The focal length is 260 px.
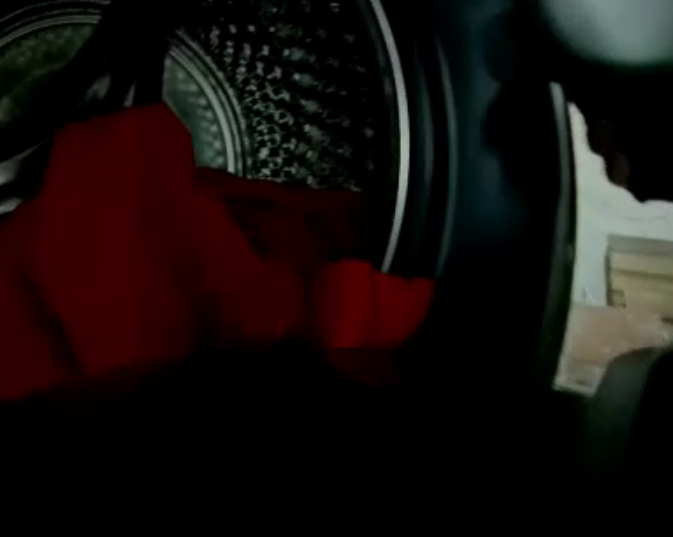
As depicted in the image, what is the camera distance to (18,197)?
0.184 meters

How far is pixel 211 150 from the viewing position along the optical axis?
38.9cm

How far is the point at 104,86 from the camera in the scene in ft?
0.729

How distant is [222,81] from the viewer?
1.143ft

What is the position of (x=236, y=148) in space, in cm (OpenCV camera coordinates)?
(-17.3, -21.6, 41.8)

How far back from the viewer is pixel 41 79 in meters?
0.148

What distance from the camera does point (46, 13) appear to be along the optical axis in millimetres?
106

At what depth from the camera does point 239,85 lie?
13.28 inches

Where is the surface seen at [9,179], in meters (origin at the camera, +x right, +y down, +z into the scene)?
(-0.428, -0.097, 0.164)

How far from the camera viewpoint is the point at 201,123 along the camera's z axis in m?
0.359

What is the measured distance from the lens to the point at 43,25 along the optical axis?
0.374ft

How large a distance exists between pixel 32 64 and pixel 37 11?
87 mm

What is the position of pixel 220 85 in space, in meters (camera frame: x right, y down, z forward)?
(-0.182, -0.314, 0.350)
